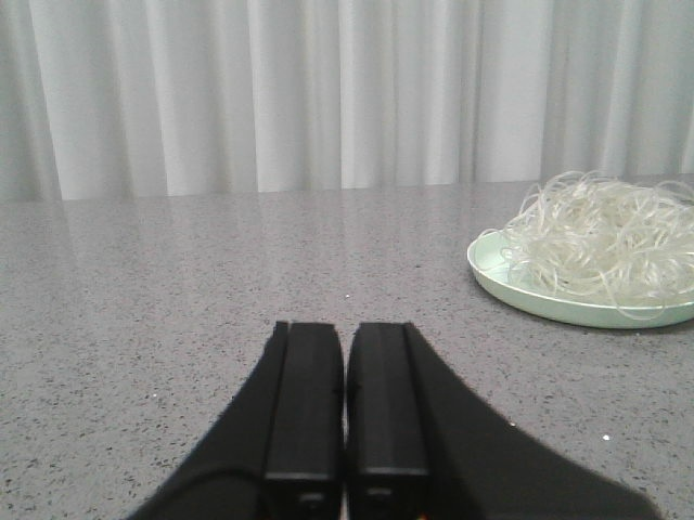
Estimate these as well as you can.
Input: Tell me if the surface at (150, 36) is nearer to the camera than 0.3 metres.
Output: No.
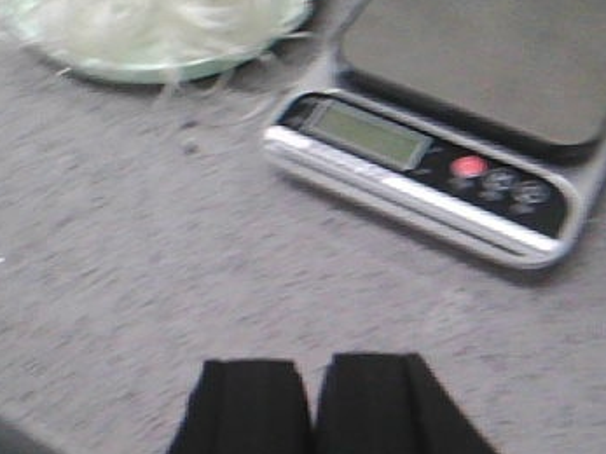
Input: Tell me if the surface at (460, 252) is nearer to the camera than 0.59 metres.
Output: Yes.
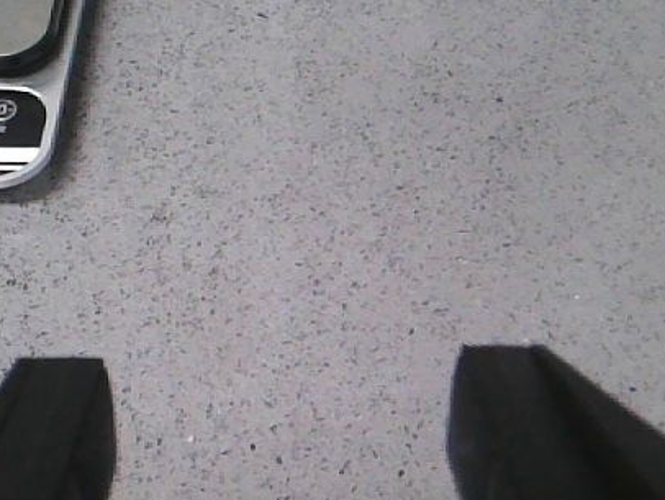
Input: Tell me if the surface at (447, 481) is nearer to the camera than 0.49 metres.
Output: Yes.
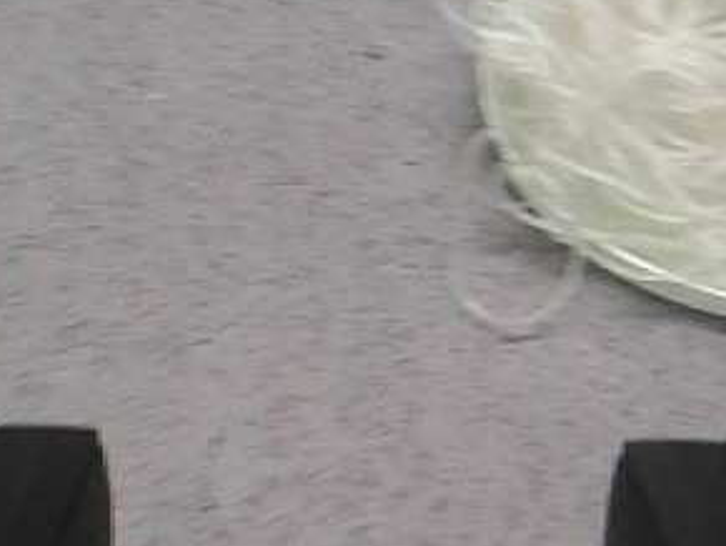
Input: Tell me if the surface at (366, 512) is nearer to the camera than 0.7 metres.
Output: Yes.
